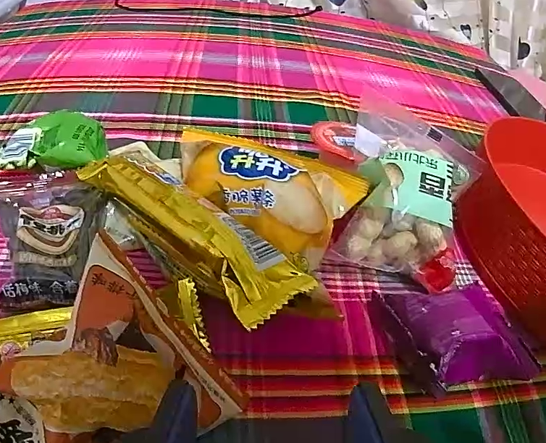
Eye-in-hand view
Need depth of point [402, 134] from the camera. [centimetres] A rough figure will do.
23 cm

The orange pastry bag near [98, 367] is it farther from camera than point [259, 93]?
no

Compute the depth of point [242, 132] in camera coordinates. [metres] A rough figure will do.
0.33 m

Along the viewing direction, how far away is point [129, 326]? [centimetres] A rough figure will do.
13 cm

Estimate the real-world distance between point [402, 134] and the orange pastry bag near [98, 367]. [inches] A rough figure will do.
7 in

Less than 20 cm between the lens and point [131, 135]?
no

